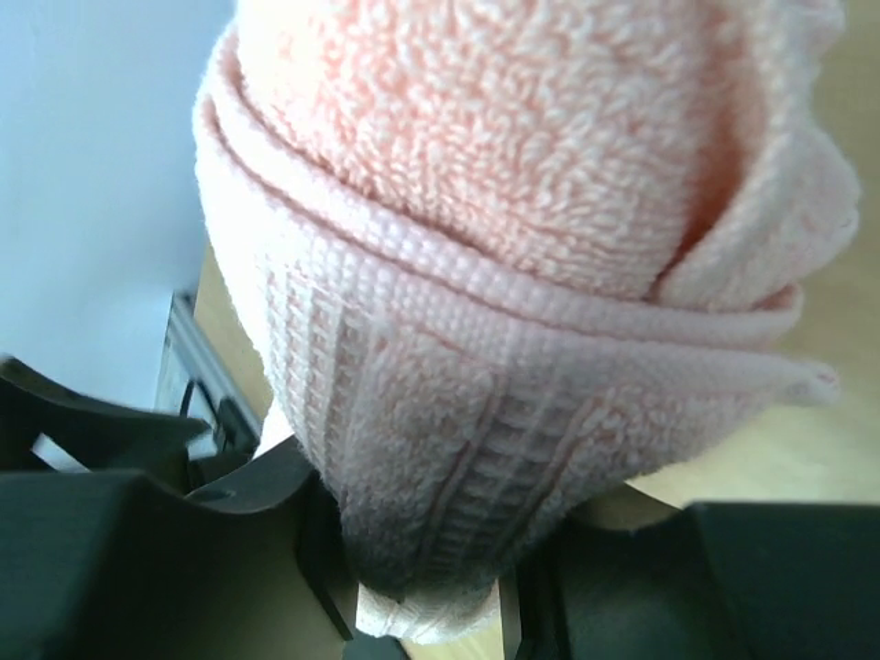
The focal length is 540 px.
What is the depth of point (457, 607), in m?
0.096
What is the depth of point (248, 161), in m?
0.069
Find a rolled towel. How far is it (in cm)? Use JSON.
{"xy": [521, 234], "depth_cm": 6.4}
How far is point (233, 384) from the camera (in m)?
0.615
